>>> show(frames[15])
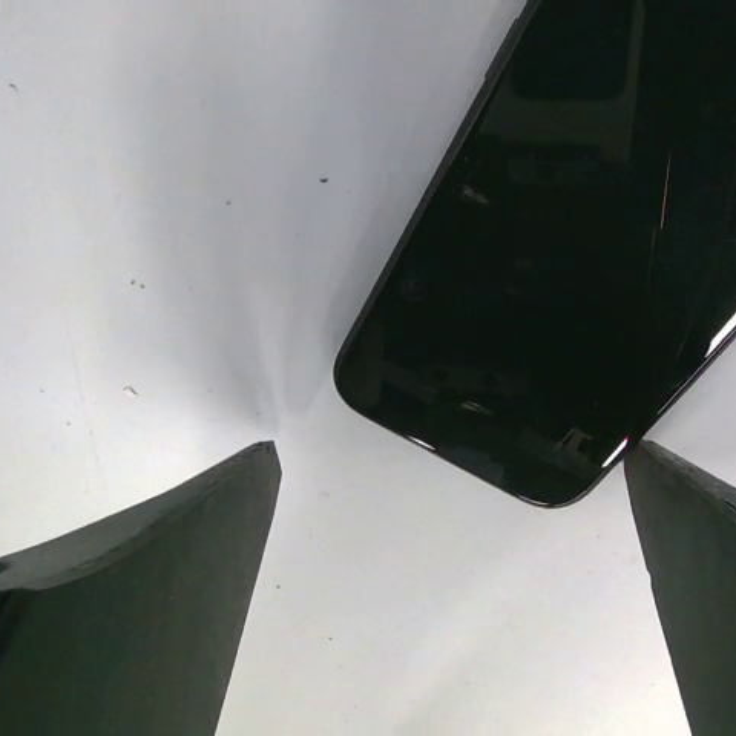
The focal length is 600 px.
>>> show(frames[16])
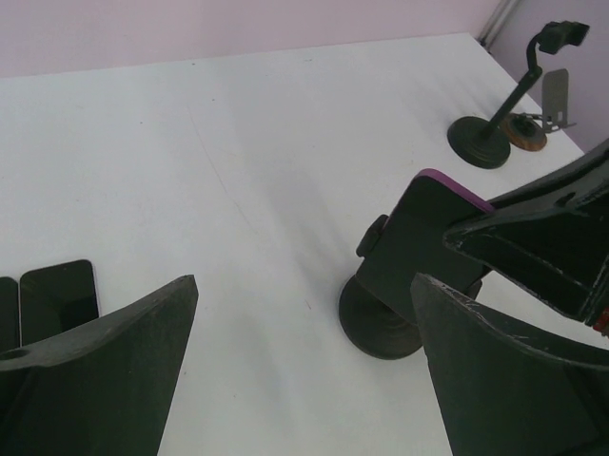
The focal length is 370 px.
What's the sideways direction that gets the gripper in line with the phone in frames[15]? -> right
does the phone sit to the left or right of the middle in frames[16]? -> left
